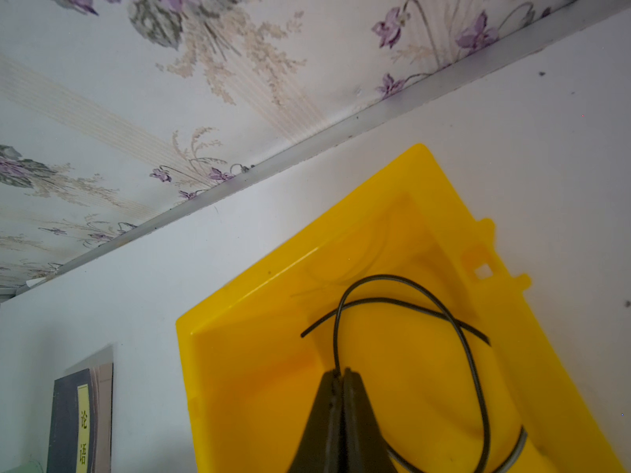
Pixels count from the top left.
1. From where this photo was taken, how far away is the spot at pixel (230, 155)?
9.5 inches, roughly.
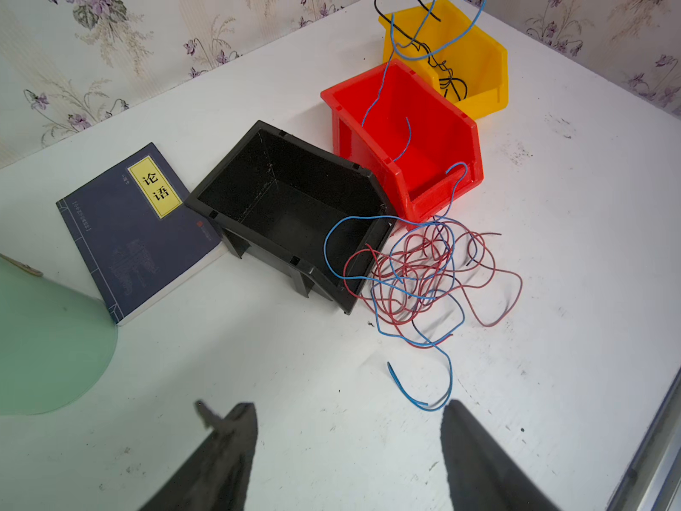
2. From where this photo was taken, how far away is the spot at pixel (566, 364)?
11.1 inches, roughly.
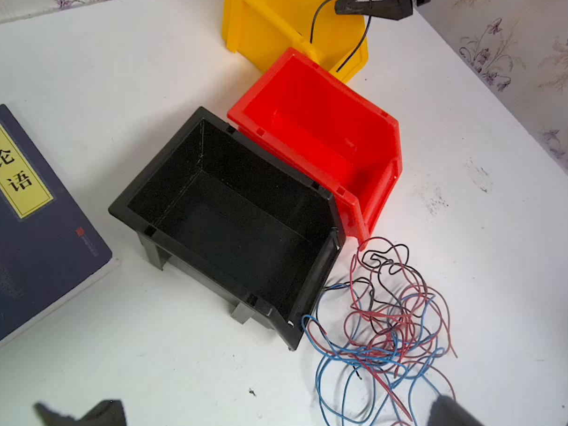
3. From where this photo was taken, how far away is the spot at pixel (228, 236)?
12.6 inches, roughly.
